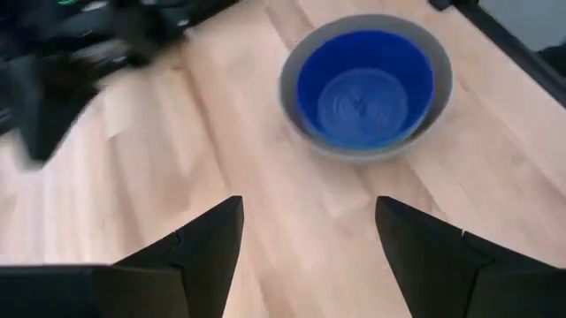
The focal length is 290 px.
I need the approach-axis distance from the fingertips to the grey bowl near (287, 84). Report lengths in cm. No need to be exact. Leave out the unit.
19
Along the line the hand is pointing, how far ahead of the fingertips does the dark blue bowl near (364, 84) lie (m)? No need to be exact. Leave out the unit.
0.21
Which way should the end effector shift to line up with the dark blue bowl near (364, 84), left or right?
right
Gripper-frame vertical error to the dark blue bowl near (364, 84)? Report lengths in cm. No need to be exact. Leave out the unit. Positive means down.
-3
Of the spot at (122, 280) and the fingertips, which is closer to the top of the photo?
the fingertips
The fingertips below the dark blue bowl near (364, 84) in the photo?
yes
